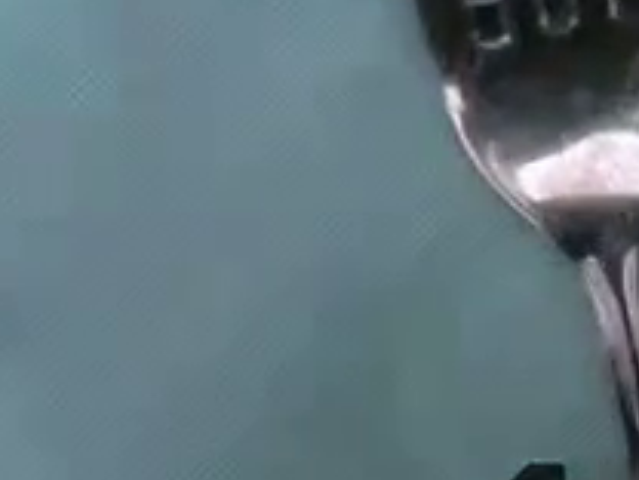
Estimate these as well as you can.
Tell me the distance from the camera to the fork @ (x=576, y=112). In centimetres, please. The fork @ (x=576, y=112) is at a depth of 9.4 cm.
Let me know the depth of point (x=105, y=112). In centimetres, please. From where the picture was taken, point (x=105, y=112) is about 11.2 cm away.
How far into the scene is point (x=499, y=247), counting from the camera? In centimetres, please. In camera coordinates, point (x=499, y=247) has a depth of 10.4 cm.
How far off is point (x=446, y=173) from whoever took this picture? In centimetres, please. In camera coordinates, point (x=446, y=173) has a depth of 10.4 cm.
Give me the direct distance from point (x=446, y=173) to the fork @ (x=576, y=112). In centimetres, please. The distance of point (x=446, y=173) from the fork @ (x=576, y=112) is about 1.6 cm.
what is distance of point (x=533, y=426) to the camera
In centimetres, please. From where the picture was taken, point (x=533, y=426) is about 10.6 cm away.
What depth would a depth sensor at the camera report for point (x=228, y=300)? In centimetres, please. The range from the camera to point (x=228, y=300) is 11.3 cm.
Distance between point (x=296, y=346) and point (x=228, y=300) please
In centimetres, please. The straight-line distance between point (x=296, y=346) and point (x=228, y=300) is 0.9 cm.
